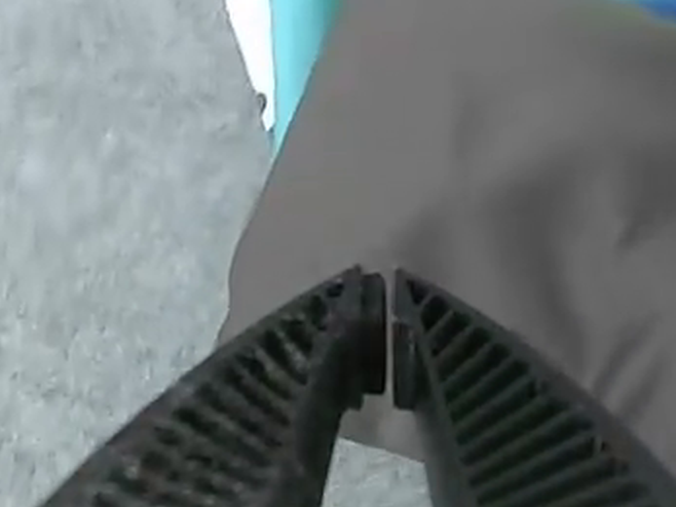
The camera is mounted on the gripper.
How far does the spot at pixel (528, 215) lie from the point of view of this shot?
The estimated depth of the spot at pixel (528, 215) from the camera is 23.7 centimeters.

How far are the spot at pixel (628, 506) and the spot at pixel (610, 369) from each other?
The Euclidean distance from the spot at pixel (628, 506) to the spot at pixel (610, 369) measures 15.4 centimeters.

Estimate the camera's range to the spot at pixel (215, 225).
The spot at pixel (215, 225) has a depth from the camera of 31.2 centimeters.

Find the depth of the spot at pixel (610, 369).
In camera coordinates, the spot at pixel (610, 369) has a depth of 23.5 centimeters.

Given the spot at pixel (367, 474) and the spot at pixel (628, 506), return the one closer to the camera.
From the camera's viewpoint, the closer of the spot at pixel (367, 474) and the spot at pixel (628, 506) is the spot at pixel (628, 506).

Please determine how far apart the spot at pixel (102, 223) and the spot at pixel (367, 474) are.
The spot at pixel (102, 223) and the spot at pixel (367, 474) are 12.4 centimeters apart.

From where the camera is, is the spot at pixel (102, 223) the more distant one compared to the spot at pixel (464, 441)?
yes

